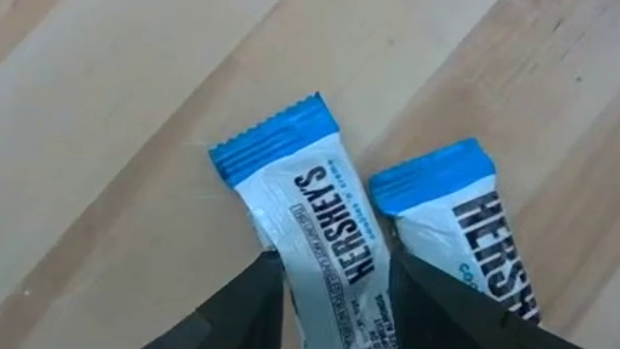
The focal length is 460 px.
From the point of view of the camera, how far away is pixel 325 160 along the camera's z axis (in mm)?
117

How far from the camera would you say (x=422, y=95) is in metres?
0.130

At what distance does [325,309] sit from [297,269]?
1.2cm

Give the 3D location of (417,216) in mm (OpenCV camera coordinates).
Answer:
(27, 11, 117)

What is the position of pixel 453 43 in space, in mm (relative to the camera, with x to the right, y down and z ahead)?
(40, -37, 132)

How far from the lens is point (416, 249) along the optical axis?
0.381 ft

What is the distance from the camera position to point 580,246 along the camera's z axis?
132 mm

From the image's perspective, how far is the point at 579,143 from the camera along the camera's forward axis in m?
0.134

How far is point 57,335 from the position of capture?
117mm

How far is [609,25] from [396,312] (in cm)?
10.6

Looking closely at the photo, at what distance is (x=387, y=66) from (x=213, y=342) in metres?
0.092

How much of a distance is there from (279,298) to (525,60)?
98mm

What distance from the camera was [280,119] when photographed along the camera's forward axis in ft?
0.397

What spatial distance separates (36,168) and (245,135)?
5.6 centimetres

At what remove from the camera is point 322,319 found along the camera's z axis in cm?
11.0

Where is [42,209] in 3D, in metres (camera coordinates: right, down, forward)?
(-0.071, 0.009, 0.119)

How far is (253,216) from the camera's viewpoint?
0.372 feet

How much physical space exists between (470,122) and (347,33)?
0.042 m
